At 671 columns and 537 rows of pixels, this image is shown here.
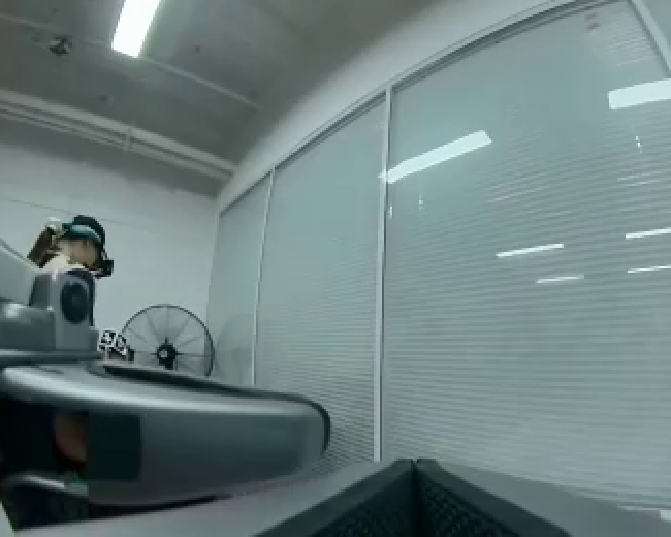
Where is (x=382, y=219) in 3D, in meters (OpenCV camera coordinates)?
(0.187, -0.199, 1.259)

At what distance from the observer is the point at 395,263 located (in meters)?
1.162

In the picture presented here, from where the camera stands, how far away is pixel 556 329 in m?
0.659

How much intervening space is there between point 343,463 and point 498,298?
0.933 metres

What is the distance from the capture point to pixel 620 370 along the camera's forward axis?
1.660 feet

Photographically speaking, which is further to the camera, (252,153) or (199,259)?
(199,259)

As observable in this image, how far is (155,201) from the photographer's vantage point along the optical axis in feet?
9.411

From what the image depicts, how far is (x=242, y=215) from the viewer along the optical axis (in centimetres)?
253.7

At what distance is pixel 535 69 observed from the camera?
33.60 inches

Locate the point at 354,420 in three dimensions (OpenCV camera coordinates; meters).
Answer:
(0.054, 0.604, 1.164)

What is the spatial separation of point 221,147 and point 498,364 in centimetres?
333.0

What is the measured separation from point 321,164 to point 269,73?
1.719 m

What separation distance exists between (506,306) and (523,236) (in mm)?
214

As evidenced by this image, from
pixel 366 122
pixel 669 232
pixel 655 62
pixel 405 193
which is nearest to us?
pixel 669 232

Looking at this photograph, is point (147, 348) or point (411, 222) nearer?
point (411, 222)

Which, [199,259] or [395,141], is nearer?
[395,141]

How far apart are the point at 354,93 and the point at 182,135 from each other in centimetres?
213.8

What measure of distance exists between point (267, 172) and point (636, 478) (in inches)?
99.06

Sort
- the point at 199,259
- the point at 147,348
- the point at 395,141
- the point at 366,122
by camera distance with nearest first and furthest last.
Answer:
the point at 395,141 → the point at 366,122 → the point at 147,348 → the point at 199,259

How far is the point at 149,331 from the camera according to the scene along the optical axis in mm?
2529

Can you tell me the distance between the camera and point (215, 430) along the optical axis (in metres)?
0.086

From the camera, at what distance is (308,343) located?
4.903 feet

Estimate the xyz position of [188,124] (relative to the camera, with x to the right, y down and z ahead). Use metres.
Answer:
(-1.505, -1.429, 3.055)
